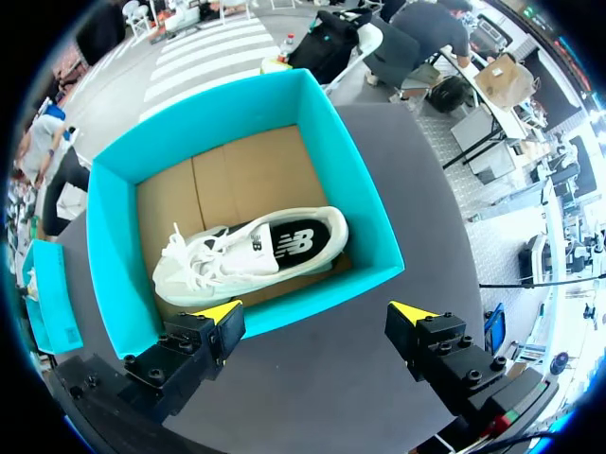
please estimate depth for the spot at pixel (x=227, y=210)
1. 48.7 cm 2. 30.0 cm
2
distance camera the white shoe at (x=257, y=250)
1. 20.1 cm 2. 38.6 cm
1
Estimate the true distance between the white shoe at (x=257, y=250) and the spot at pixel (x=264, y=120).
1. 23.7 cm 2. 38.8 cm 3. 63.5 cm
1
Distance of the spot at pixel (x=317, y=224) from the lens?
1. 55.4 cm 2. 229.8 cm 3. 27.2 cm 4. 112.9 cm
3
Estimate the distance from the camera to the spot at pixel (x=335, y=106).
1. 20.3 cm 2. 72.1 cm 3. 38.2 cm
3
What's the camera's distance to the spot at pixel (x=294, y=310)?
1. 17.5 cm 2. 46.8 cm 3. 10.7 cm 4. 28.6 cm
1
How distant is the spot at pixel (x=396, y=281) from the spot at pixel (x=335, y=106)?
1. 19.0 cm 2. 9.3 cm 3. 38.9 cm
3
For this image, is the spot at pixel (x=396, y=281) less than 50 cm away from the camera?
1. Yes 2. No
1
